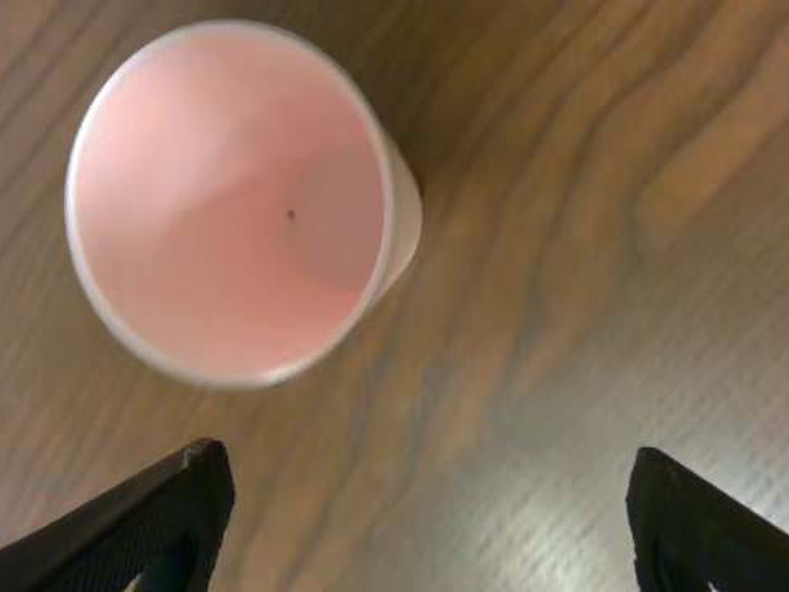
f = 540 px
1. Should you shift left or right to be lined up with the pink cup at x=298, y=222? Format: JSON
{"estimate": "left"}
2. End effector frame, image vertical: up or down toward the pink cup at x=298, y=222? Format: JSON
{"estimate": "up"}
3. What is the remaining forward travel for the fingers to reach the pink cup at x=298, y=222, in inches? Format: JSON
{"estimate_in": 4.7}
